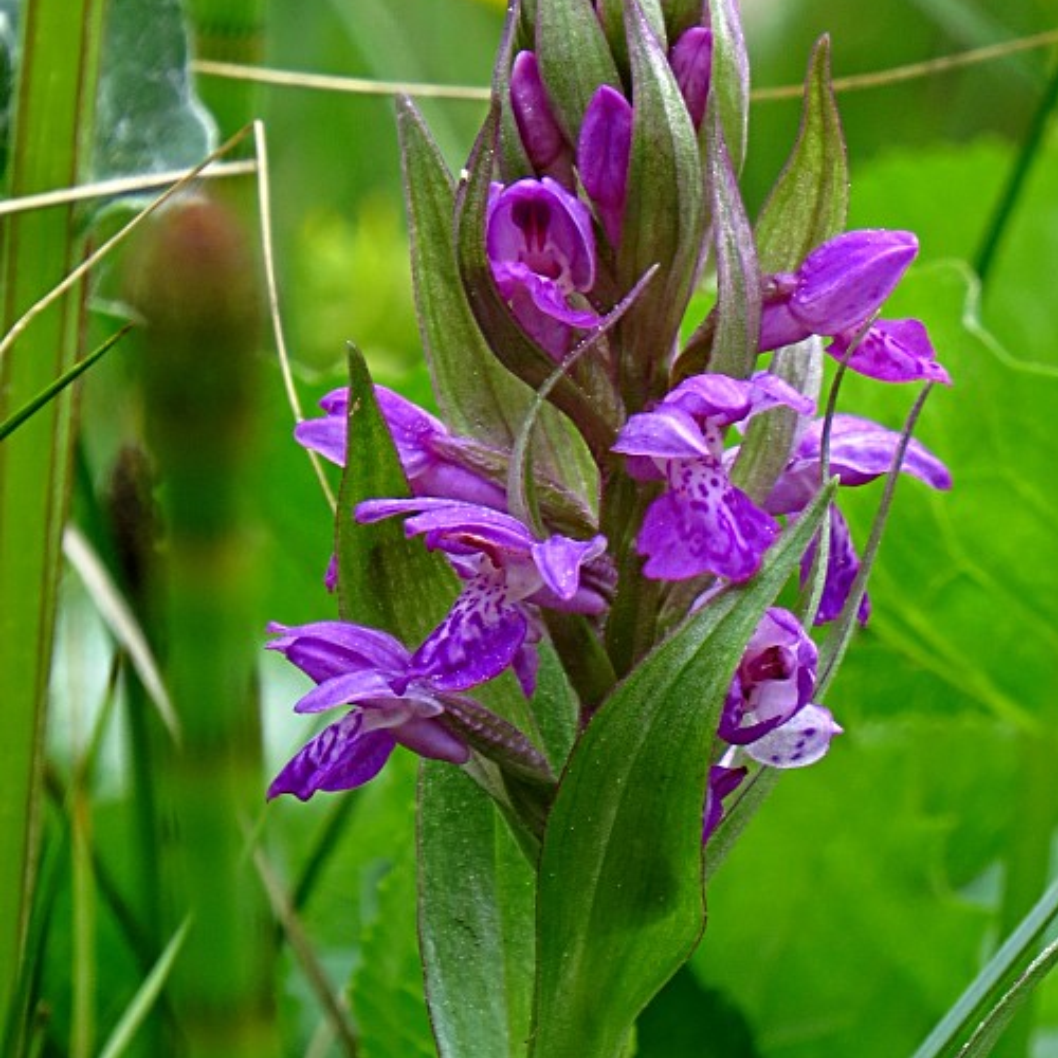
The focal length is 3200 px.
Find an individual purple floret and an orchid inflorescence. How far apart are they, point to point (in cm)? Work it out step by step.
Individual purple floret: at (494, 587), depth ≈ 20.4 cm
Orchid inflorescence: at (608, 360), depth ≈ 21.3 cm
Gap across the image ≈ 1.7 cm
Depth gap = 21.3 - 20.4 = 0.9 cm
Total distance = sqrt(gap across the image^2 + depth gap^2) = sqrt(1.7^2 + 0.9^2) = 1.9 cm
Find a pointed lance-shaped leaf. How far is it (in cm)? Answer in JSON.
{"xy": [640, 828], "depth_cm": 19.9}
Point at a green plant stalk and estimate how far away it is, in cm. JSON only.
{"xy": [1012, 908], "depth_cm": 29.8}
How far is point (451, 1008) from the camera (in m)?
0.21
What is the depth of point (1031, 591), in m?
0.29
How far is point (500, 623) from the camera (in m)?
0.20
